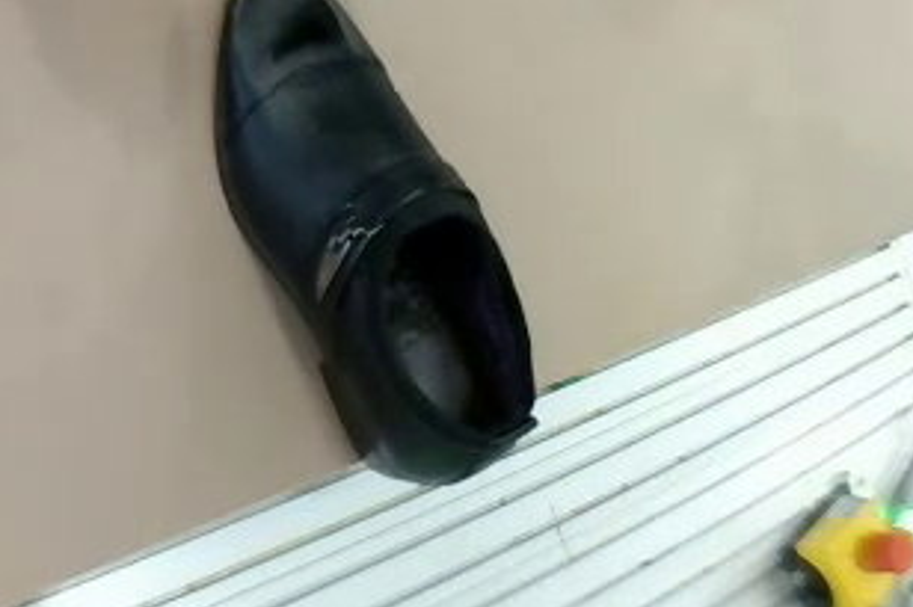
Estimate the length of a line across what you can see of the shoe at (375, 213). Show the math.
True span ≈ 10.5 cm
Edge pixels: (264, 272), (456, 172)
Apparent span = √((456 − 264)² + (272 − 172)²) = 216 px
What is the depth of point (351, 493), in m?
0.691
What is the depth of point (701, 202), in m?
0.653
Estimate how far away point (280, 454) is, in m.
0.525
